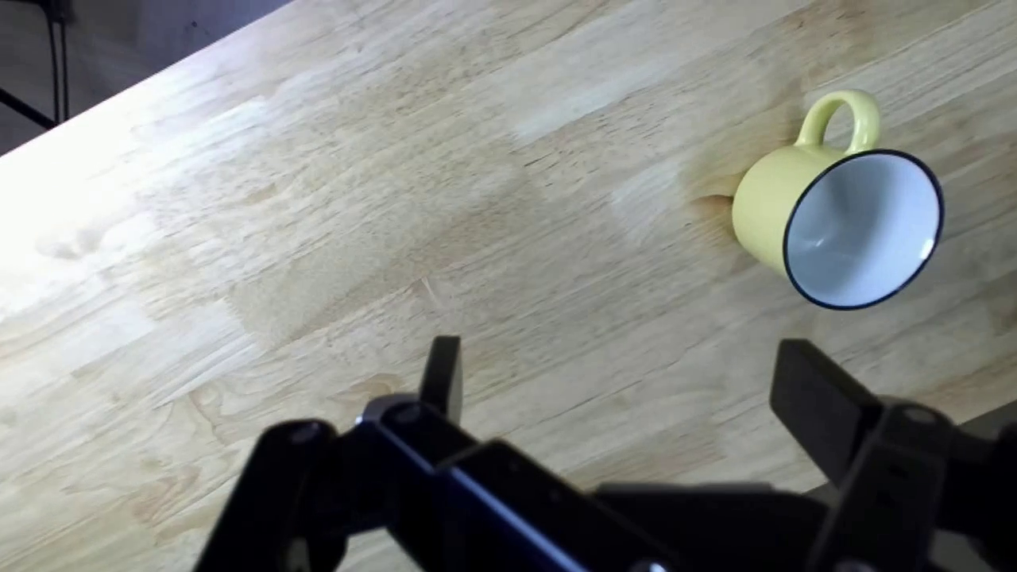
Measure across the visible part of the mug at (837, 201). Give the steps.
Actual size ≈ 11.2 cm
Edges: (783, 147), (913, 277)
Apparent size = √((913 - 783)² + (277 - 147)²) = 184 px
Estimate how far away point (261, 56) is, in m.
0.360
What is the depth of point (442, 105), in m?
0.378
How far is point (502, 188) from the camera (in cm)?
39.9
